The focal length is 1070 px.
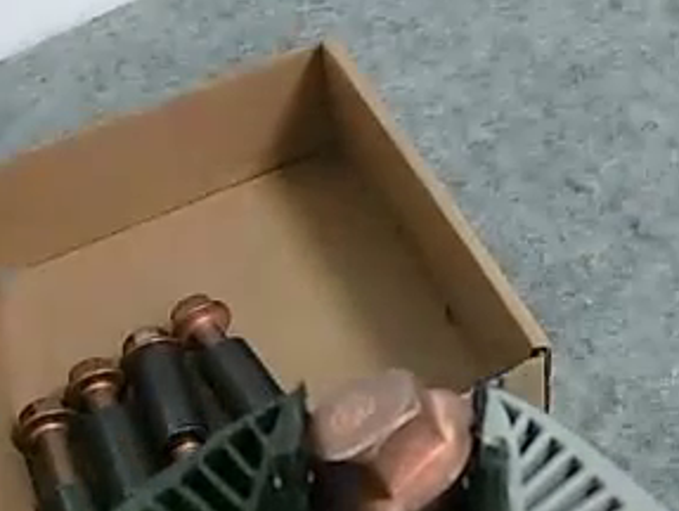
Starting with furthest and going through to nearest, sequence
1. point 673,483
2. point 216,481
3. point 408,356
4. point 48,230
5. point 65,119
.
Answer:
point 65,119 → point 48,230 → point 408,356 → point 673,483 → point 216,481

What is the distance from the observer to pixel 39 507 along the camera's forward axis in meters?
0.318

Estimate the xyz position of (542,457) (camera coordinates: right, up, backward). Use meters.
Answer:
(0.022, -0.022, -0.116)

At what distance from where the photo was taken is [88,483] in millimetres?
319

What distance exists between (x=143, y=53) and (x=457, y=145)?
0.152 m

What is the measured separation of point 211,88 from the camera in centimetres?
37.3

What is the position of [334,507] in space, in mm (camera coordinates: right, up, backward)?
(-1, -29, -124)

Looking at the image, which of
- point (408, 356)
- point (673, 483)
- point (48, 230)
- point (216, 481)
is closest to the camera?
point (216, 481)

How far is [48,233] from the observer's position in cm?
38.6

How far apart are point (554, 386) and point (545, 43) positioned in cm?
16.7

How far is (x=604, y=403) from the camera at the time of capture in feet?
1.069

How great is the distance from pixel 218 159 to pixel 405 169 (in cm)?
8.7

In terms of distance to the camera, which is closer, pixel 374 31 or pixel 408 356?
pixel 408 356

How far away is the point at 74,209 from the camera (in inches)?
15.09

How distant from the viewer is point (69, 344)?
369 mm

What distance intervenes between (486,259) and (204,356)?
0.315ft

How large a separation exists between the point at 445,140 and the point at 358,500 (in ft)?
0.977

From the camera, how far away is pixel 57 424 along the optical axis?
1.088ft

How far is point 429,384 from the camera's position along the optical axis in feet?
1.106

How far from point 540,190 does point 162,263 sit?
13.9 cm

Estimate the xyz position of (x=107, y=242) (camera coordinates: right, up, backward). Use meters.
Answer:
(-0.085, 0.005, -0.396)

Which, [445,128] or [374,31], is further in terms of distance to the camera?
[374,31]

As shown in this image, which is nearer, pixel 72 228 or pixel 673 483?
pixel 673 483
